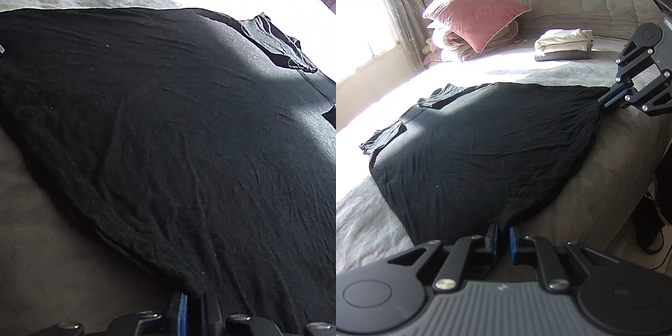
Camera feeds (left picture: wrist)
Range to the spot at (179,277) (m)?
0.169 m
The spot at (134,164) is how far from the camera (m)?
0.219 m
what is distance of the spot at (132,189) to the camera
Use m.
0.204 m
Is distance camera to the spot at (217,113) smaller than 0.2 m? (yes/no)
No
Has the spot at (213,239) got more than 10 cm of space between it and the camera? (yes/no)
Yes
